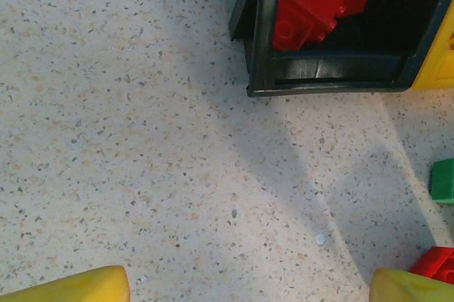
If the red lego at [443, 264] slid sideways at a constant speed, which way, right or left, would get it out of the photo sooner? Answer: Right
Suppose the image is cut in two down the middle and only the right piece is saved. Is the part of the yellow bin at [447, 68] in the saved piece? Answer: Yes
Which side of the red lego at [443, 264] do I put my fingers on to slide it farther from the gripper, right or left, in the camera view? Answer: Left
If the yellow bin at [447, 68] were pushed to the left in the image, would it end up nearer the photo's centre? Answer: Yes
